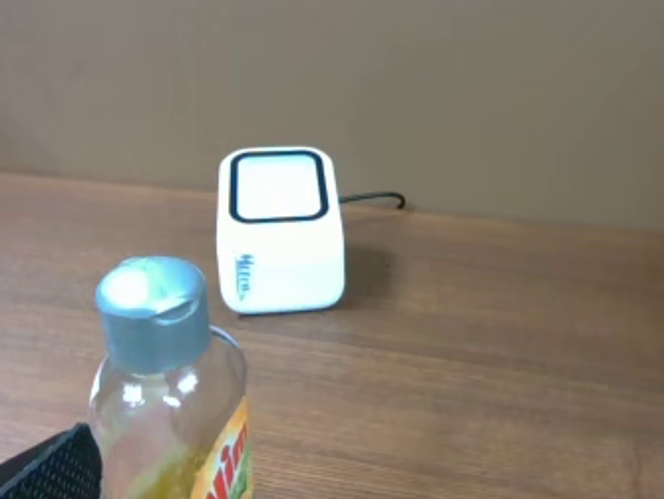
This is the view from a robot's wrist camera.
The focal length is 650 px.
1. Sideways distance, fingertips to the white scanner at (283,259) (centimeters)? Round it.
Left 9 cm
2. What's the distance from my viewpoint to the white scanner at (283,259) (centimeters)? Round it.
45 cm
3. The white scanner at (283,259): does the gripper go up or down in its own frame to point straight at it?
Down
